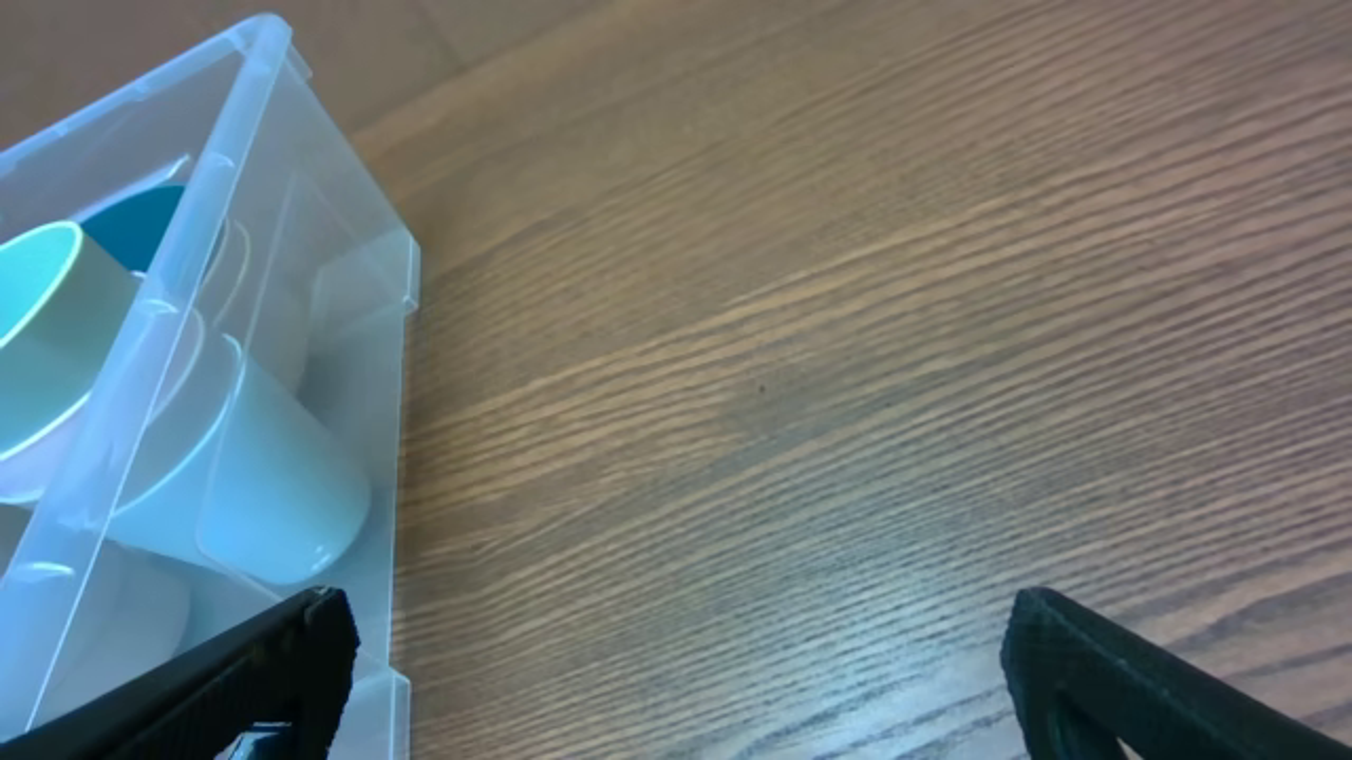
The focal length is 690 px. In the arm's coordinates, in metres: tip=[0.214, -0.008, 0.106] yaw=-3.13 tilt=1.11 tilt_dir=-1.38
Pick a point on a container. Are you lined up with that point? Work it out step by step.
Container: pixel (218, 127)
Spot straight below the gripper: (818, 758)
Gap right in the image ~ -0.177 m
Gap up in the image ~ 0.197 m
Image right, in the arm's axes = (cos(yaw), sin(yaw)) = (cos(-3.13), sin(-3.13)) = (-1.000, -0.012)
Image up, in the arm's axes = (-sin(yaw), cos(yaw)) = (0.012, -1.000)
Move = gap right * image right + gap up * image up = -0.177 * (-1.000, -0.012) + 0.197 * (0.012, -1.000) = (0.179, -0.195) m
Goal = tip + move = (0.214, -0.008) + (0.179, -0.195) = (0.393, -0.203) m
Distance to move = sqrt(0.179**2 + (-0.195)**2) = 0.265 m
Lined up (within 0.02 m)? 0.265 >= 0.02, so no
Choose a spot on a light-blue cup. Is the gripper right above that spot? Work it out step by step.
Light-blue cup: pixel (68, 288)
Spot straight below the gripper: (818, 758)
Gap right in the image ~ -0.163 m
Gap up in the image ~ 0.098 m
Image right, in the arm's axes = (cos(yaw), sin(yaw)) = (cos(-3.13), sin(-3.13)) = (-1.000, -0.012)
Image up, in the arm's axes = (-sin(yaw), cos(yaw)) = (0.012, -1.000)
Move = gap right * image right + gap up * image up = -0.163 * (-1.000, -0.012) + 0.098 * (0.012, -1.000) = (0.164, -0.096) m
Goal = tip + move = (0.214, -0.008) + (0.164, -0.096) = (0.378, -0.104) m
Distance to move = sqrt(0.164**2 + (-0.096)**2) = 0.190 m
Lined up (within 0.02 m)? 0.190 >= 0.02, so no
